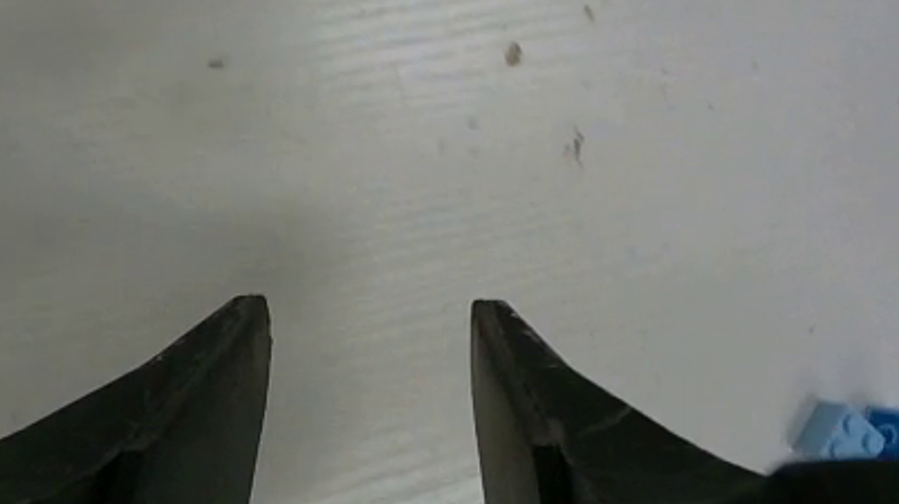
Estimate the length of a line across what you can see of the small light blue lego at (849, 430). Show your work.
Physical size ≈ 1.9 cm
Edge pixels: (801, 430), (877, 430)
Size in pixels = 877 - 801 = 76 px
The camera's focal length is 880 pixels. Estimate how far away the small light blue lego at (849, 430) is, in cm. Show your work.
Depth = focal length · physical size / size in pixels = 880 · 1.9 / 76 = 22.0 cm
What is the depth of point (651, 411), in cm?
21.4
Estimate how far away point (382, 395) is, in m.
0.192
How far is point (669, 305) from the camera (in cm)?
21.9
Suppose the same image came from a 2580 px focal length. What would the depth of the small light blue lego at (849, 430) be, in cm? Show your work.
Depth = focal length · physical size / size in pixels = 2580 · 1.9 / 76 = 64.5 cm
